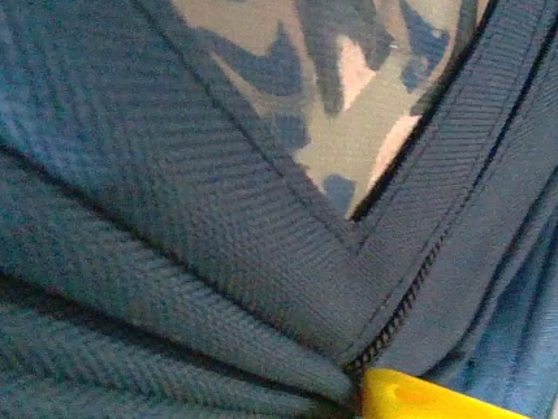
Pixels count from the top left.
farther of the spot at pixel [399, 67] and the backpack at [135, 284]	The spot at pixel [399, 67]
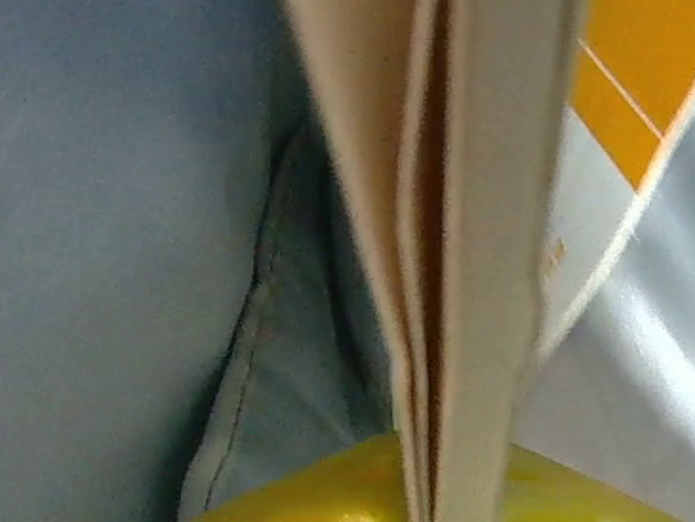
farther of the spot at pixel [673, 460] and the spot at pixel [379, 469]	The spot at pixel [673, 460]
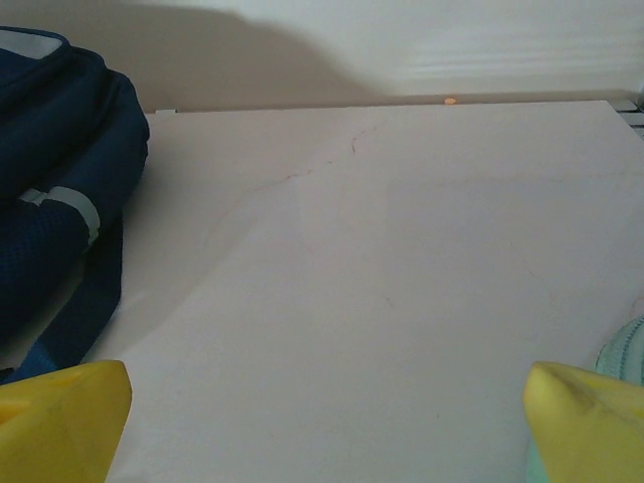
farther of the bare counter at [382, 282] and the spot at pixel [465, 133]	The spot at pixel [465, 133]
